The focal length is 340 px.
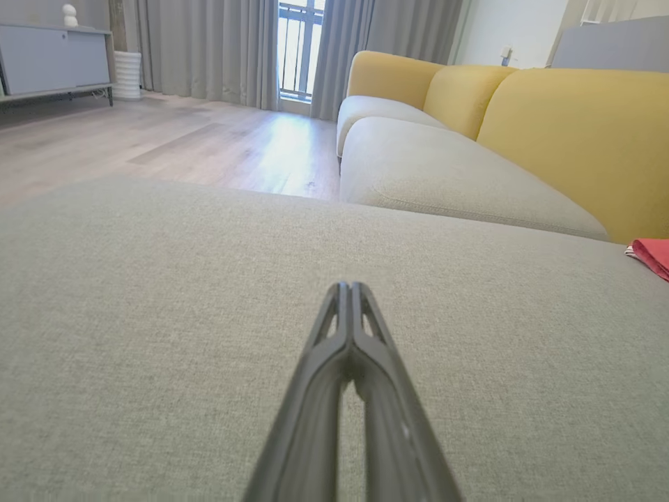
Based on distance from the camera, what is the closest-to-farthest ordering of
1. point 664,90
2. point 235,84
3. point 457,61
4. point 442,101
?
point 664,90 → point 442,101 → point 457,61 → point 235,84

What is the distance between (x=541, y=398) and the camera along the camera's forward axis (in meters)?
0.207

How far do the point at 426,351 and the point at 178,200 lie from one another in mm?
325

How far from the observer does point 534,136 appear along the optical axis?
1135mm

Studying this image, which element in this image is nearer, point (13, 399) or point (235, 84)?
point (13, 399)

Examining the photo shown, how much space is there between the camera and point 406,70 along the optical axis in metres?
2.567

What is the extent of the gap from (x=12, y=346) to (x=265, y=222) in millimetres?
225

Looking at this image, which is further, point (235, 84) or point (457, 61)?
point (235, 84)

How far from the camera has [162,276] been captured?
26.3 cm

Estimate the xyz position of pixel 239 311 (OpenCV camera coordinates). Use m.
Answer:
(-0.067, 0.042, 0.239)

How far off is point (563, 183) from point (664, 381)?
862 mm

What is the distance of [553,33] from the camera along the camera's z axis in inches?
63.79

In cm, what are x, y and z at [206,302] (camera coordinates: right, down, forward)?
(-9.1, 3.7, 24.3)

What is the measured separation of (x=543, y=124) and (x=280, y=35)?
3.133 meters

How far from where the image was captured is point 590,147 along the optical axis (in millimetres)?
861

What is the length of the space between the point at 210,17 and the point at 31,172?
8.882 feet

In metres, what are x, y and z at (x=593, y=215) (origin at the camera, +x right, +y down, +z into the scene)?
(0.640, -0.088, 0.807)

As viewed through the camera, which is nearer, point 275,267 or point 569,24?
point 275,267

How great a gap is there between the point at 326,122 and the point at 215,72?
1206 millimetres

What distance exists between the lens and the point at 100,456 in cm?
15.2

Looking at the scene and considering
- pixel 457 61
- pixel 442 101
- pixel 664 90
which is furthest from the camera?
pixel 457 61

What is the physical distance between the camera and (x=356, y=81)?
8.677 feet

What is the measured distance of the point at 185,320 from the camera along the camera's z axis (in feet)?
0.744
